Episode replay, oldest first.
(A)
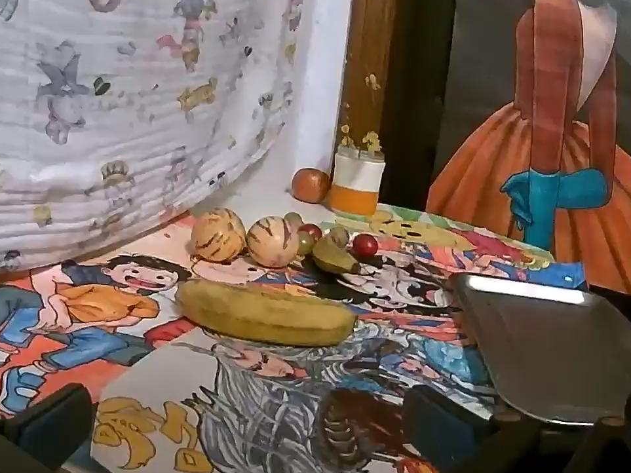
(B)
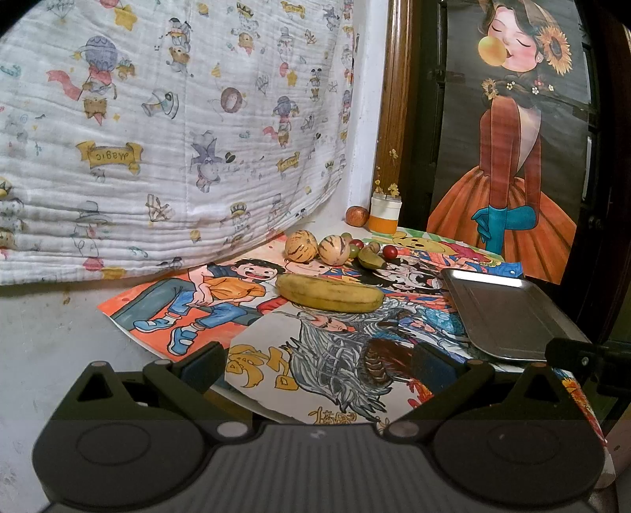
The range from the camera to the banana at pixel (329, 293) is 12.7 inches.
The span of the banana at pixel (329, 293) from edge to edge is 1.4 inches.
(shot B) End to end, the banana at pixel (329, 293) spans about 4.9 inches.
